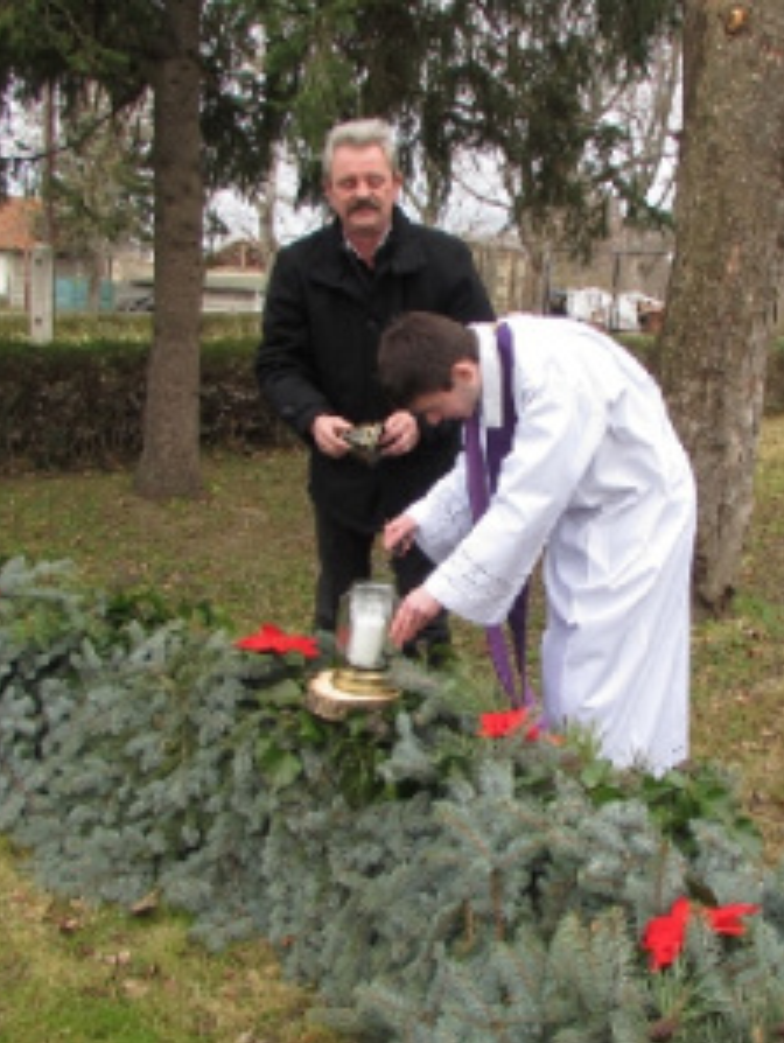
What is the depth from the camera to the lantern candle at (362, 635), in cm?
266.4
